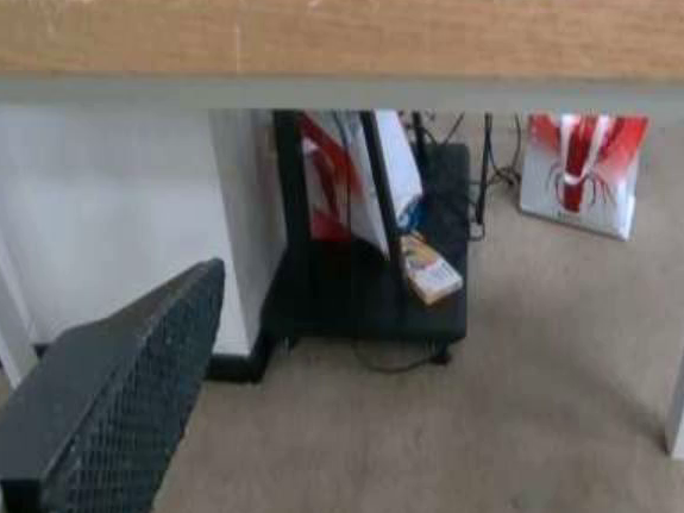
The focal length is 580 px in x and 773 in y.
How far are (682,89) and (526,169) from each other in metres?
1.348

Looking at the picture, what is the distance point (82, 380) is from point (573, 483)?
0.978 meters

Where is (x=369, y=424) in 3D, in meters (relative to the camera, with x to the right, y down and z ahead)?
(0.051, 0.231, 1.058)

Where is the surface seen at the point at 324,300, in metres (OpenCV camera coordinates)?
(-0.034, 0.069, 1.197)

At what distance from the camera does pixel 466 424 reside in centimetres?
103.4

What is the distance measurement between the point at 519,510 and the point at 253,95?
2.759ft

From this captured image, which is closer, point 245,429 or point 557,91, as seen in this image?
point 557,91

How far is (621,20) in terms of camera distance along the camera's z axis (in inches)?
6.02

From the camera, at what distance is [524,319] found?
47.91 inches

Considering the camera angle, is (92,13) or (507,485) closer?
(92,13)

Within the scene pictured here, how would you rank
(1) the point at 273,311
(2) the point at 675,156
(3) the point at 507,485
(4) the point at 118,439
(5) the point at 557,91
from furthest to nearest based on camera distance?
(2) the point at 675,156, (1) the point at 273,311, (3) the point at 507,485, (5) the point at 557,91, (4) the point at 118,439

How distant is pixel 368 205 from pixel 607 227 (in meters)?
0.654

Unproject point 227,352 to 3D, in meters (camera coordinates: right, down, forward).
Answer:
(-0.218, 0.141, 1.156)

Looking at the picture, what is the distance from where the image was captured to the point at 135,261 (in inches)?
43.29

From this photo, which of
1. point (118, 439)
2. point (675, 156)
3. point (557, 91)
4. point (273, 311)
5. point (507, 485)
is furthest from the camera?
point (675, 156)

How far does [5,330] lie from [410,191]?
2.623 ft

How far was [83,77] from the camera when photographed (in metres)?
0.204

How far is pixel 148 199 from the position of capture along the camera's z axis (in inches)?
40.79

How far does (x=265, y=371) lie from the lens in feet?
3.874

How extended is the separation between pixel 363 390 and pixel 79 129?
1.962ft

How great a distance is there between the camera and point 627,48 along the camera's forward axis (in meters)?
0.155

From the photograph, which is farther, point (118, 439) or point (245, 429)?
point (245, 429)

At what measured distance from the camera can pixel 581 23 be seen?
156 mm
